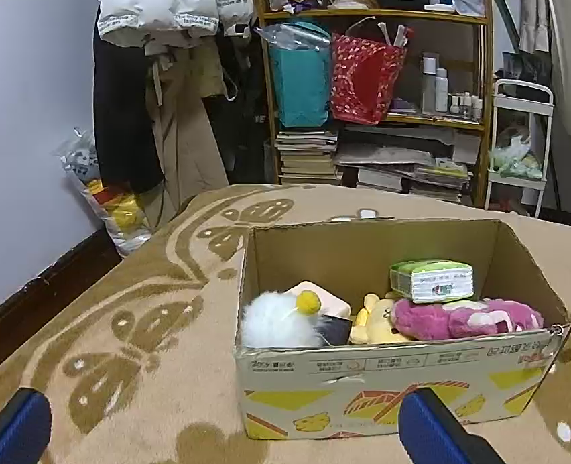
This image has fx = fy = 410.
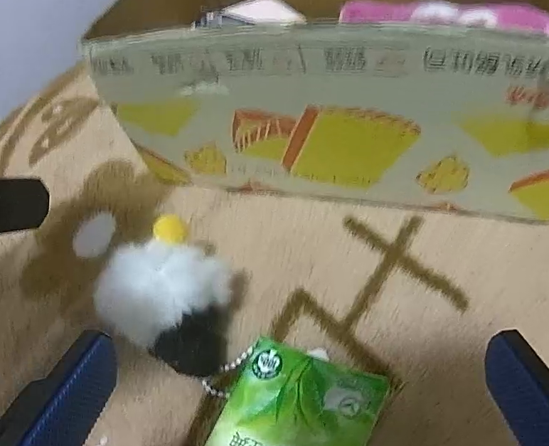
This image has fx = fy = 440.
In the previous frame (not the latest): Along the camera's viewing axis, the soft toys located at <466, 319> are 26.7 centimetres out.
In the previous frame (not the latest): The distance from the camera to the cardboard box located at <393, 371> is 24.8 centimetres.
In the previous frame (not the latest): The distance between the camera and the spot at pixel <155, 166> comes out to 121.2 centimetres.
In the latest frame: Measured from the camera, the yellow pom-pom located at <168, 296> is 17.3 centimetres away.
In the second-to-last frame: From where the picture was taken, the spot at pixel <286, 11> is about 110.2 centimetres away.
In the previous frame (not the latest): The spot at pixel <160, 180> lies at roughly 123.8 centimetres from the camera.
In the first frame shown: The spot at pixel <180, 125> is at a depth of 121.1 centimetres.
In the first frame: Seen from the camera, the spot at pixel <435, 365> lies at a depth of 24.6 centimetres.
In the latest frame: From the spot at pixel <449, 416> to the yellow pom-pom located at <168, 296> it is 12.4 centimetres.
